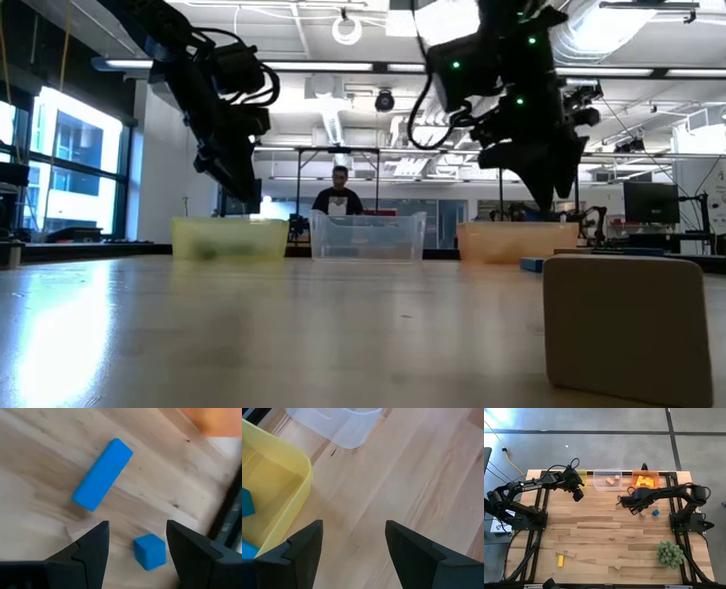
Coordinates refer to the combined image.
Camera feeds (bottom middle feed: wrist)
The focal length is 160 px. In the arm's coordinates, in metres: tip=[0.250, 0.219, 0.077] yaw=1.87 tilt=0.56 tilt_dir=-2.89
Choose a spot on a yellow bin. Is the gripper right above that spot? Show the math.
Yellow bin: pixel (256, 473)
Where the gripper would land: (348, 531)
Error right in the picture ≈ -0.115 m
Error up in the picture ≈ 0.071 m
Picture right, in the arm's axes = (cos(yaw), sin(yaw)) = (cos(1.87), sin(1.87)) = (-0.295, 0.956)
Picture up, in the arm's axes = (-sin(yaw), cos(yaw)) = (-0.956, -0.295)
Move = error right × picture right + error up × picture up = -0.115 × (-0.295, 0.956) + 0.071 × (-0.956, -0.295) = (-0.034, -0.131) m
New position = tip + move = (0.250, 0.219) + (-0.034, -0.131) = (0.216, 0.088) m
Distance to move = √((-0.034)² + (-0.131)²) = 0.135 m
Lined up (within 0.02 m)? 0.135 ≥ 0.02, so no
